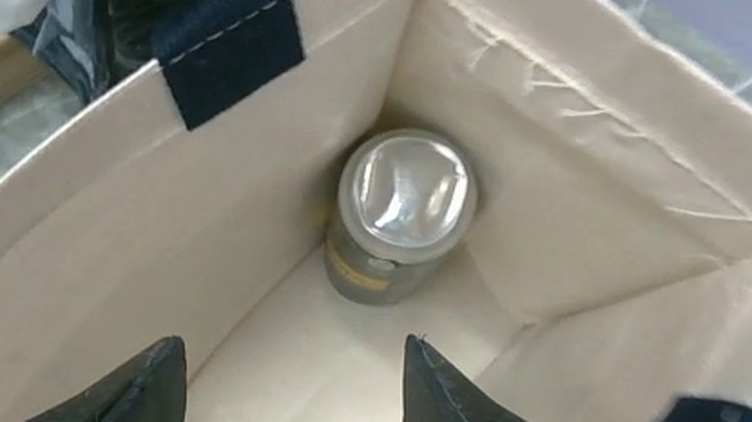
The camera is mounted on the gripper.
### How far do I need to slide sideways to line up with the beverage at x=403, y=203?
right 0.038 metres

### What's the remaining forward stroke to the beverage at x=403, y=203?
0.118 metres

